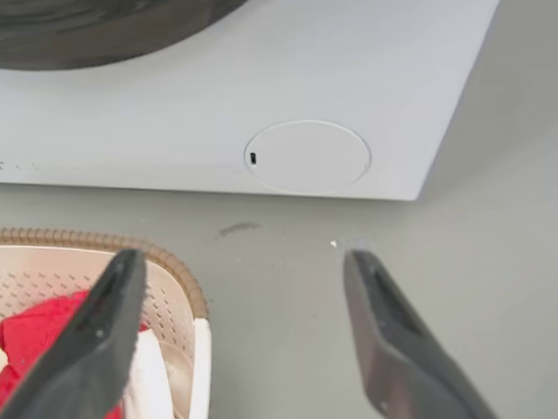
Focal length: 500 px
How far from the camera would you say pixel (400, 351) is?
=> Looks like 86 mm.
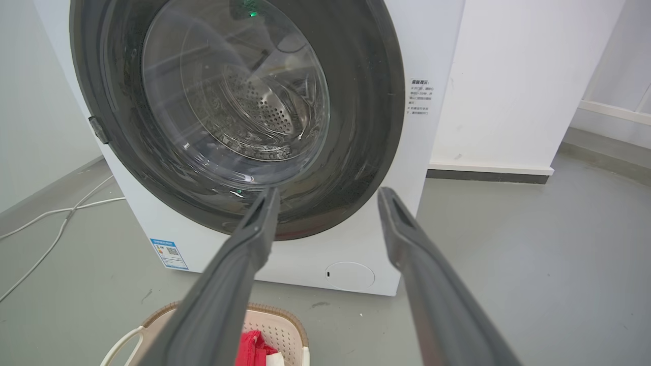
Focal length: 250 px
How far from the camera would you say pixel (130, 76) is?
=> Looks like 382 mm.
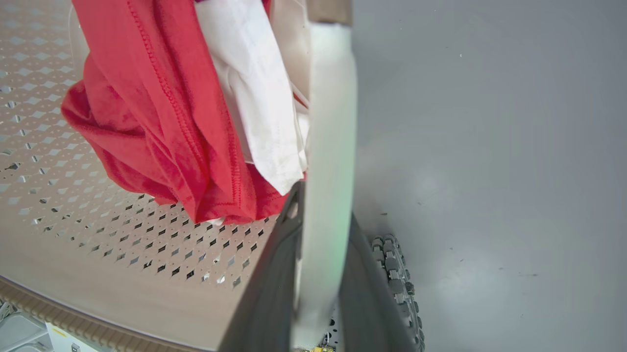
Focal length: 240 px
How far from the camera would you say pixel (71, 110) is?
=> Looks like 183 mm.
